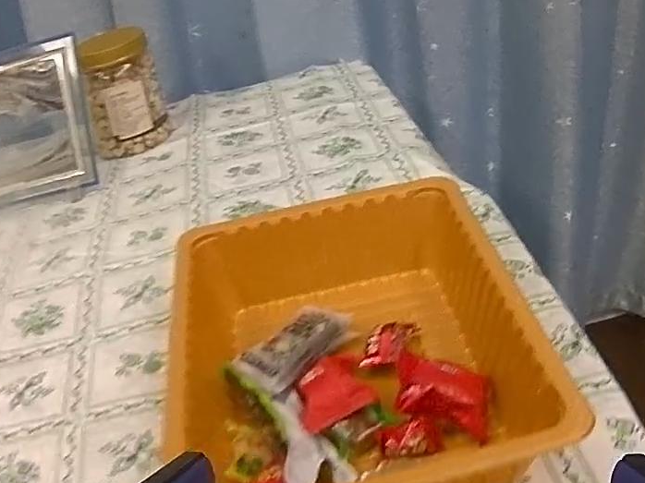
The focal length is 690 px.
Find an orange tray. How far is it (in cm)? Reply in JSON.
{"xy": [402, 252], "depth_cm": 53.1}
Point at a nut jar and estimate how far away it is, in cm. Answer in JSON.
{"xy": [125, 98], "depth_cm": 73.0}
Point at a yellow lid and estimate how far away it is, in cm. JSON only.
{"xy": [109, 48], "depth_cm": 70.2}
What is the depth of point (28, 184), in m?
0.682
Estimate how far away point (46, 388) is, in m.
0.470
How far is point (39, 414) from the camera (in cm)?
44.7
